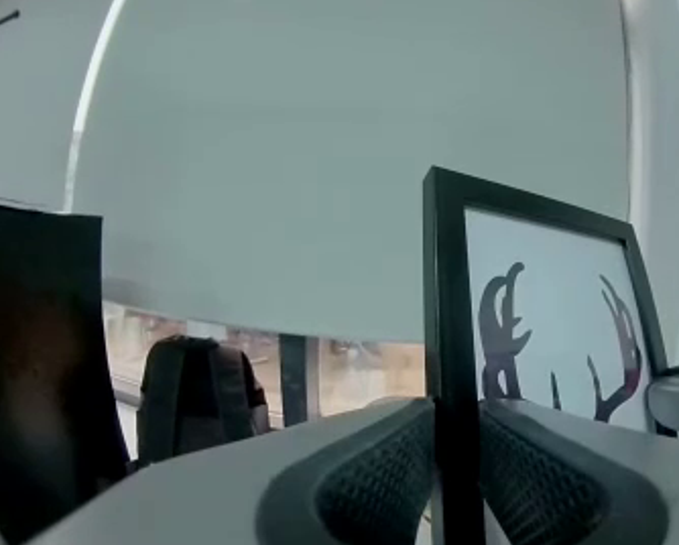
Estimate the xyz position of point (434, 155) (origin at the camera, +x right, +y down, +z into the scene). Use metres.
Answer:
(0.214, -0.283, 0.680)

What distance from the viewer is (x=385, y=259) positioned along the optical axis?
0.72 metres

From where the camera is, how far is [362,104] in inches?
27.75

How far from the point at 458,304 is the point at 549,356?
5.1 centimetres

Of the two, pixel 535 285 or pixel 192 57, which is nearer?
pixel 535 285

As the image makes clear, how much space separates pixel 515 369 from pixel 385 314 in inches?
24.71

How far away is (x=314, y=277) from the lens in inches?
29.97

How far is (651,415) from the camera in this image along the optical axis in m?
0.10

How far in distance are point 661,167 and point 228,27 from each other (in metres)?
1.27

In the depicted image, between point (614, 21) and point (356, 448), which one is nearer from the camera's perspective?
point (356, 448)

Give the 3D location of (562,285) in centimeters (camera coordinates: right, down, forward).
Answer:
(10.2, 0.8, 11.7)

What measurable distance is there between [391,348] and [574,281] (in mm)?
1023

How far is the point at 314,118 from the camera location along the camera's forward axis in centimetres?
73.2

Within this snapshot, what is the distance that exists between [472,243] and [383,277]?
0.61 m

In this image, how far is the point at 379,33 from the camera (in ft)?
2.24

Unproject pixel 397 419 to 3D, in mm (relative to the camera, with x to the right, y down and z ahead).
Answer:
(16, 48, 95)

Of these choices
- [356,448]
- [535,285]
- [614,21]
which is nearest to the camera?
[356,448]

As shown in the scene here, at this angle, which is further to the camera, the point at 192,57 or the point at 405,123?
the point at 192,57

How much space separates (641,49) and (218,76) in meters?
1.25

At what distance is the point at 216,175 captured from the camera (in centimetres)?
79.4

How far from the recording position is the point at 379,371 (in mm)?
1120

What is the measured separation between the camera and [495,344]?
112 millimetres

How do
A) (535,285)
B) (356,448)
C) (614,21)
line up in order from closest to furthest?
(356,448) → (535,285) → (614,21)
